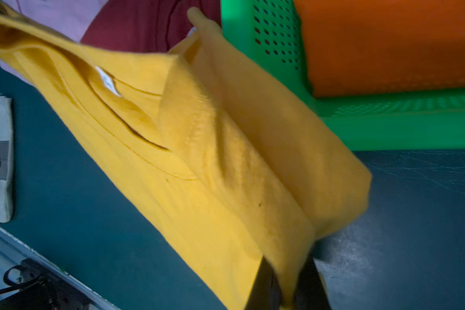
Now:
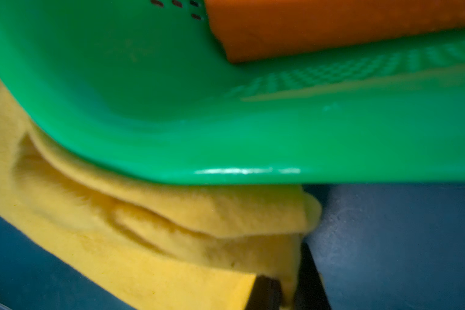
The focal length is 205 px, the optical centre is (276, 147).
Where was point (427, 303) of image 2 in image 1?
[455, 290]
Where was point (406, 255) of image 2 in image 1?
[438, 248]
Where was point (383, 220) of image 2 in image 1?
[419, 218]
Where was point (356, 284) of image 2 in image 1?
[396, 271]
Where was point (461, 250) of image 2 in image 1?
out of view
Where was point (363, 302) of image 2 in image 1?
[402, 287]
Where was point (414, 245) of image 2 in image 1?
[444, 240]
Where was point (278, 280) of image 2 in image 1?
on the gripper
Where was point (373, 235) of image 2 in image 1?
[411, 230]
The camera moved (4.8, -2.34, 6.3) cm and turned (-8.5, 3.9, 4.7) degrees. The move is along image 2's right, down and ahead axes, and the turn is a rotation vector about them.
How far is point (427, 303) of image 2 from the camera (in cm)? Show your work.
Match in image 1: (455, 290)
Lens distortion: small, but non-square pixels can throw off triangulation
Depth by eye ≈ 13.8 cm
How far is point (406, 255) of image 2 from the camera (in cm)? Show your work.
Match in image 1: (438, 248)
Lens distortion: small, but non-square pixels can throw off triangulation
Depth by eye ≈ 13.6 cm
